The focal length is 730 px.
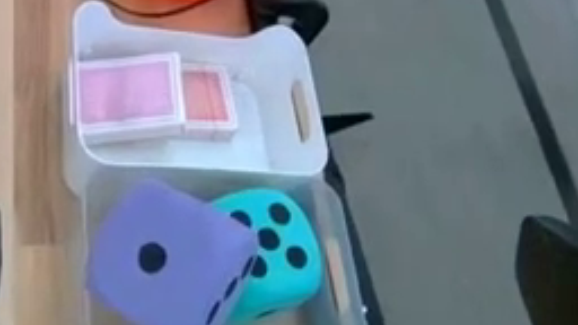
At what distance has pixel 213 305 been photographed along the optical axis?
423mm

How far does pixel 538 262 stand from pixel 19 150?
50.1 cm

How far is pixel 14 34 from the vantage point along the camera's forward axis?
0.586 meters

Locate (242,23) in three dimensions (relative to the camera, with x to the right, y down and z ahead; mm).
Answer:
(-46, -134, 701)

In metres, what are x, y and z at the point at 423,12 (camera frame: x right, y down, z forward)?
(0.402, -0.460, 2.289)

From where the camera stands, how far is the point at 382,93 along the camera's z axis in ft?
6.738

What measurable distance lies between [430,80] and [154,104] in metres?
1.684

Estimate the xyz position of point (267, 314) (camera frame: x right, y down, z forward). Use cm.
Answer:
(-1.8, 11.6, 57.3)

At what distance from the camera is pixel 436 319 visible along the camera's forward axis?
179.7 cm

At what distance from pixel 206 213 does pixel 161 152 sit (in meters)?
0.171

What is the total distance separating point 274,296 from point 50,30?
0.975 feet

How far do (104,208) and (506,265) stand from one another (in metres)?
1.641

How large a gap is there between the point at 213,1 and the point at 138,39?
0.141 meters

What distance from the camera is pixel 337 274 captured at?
1.803ft

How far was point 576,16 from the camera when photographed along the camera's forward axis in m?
2.660

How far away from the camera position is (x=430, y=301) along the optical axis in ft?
5.940

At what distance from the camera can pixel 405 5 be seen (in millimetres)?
2266

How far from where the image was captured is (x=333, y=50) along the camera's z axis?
6.684 feet
